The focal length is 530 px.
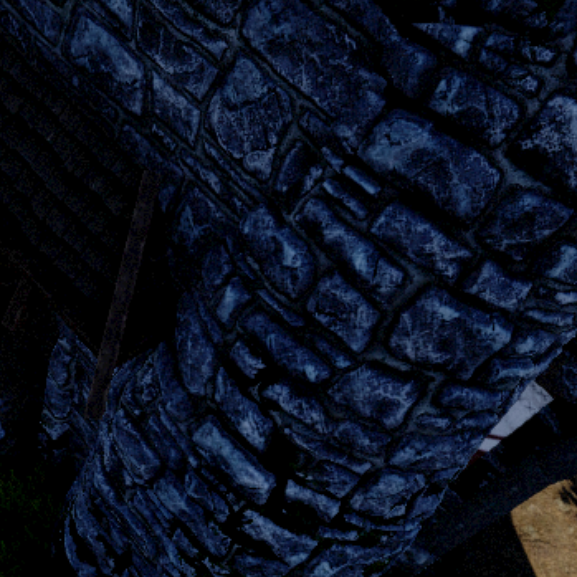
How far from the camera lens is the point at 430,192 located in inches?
128

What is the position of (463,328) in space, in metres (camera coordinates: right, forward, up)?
(1.18, 3.50, -0.26)

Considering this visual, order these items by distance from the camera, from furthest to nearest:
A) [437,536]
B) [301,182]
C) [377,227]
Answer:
[437,536], [301,182], [377,227]

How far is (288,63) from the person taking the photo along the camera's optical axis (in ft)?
12.1

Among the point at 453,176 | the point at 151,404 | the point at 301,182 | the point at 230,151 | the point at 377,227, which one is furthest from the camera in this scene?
the point at 151,404

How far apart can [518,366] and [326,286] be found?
1.49m

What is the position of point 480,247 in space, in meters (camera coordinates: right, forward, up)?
(1.19, 3.22, 0.26)

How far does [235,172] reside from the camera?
4.38 metres

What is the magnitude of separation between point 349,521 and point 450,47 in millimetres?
3938

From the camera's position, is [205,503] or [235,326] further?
[205,503]

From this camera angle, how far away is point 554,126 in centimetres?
275

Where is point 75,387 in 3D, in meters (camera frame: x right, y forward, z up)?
(-3.09, 7.92, -1.44)

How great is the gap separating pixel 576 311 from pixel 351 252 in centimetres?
157

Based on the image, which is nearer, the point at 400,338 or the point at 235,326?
the point at 400,338

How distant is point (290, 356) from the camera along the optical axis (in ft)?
13.7

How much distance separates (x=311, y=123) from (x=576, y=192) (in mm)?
1806

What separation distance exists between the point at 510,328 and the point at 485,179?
105cm

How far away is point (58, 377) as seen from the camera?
7643 mm

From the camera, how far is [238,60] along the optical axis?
12.9 ft

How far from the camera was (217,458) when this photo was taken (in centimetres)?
486

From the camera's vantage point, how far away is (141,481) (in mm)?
5874

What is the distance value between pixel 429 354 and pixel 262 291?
1.39 meters

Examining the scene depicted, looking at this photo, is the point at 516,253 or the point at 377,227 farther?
the point at 377,227
